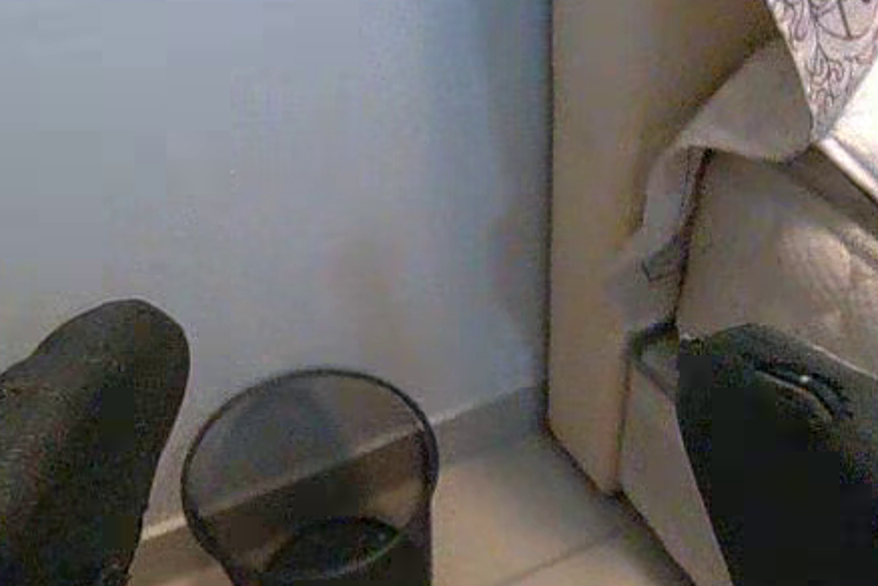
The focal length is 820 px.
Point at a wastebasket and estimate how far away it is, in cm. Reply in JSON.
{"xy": [315, 520], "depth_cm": 97.8}
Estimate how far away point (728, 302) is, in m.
0.663
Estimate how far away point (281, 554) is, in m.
0.957
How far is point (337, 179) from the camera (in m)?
0.791
